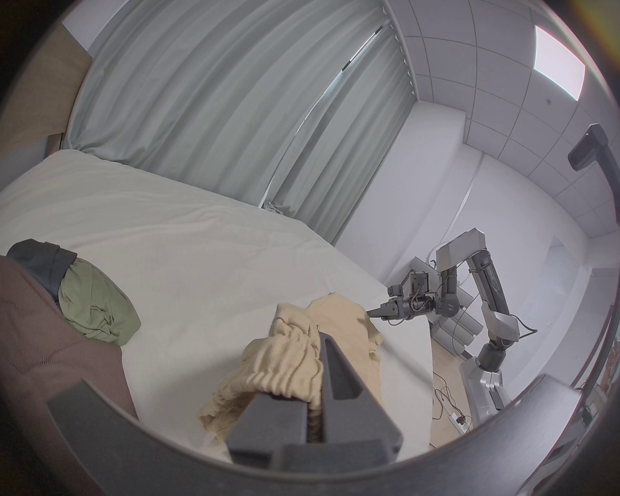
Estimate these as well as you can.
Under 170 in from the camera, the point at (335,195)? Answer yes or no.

yes

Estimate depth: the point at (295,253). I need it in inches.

It's 30.8 in away.

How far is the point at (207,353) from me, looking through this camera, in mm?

Roughly 196 mm.

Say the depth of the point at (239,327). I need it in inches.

Roughly 10.7 in.

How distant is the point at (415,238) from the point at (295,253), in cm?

The distance is about 214.2 cm.

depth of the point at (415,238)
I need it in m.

Roughly 2.189 m.

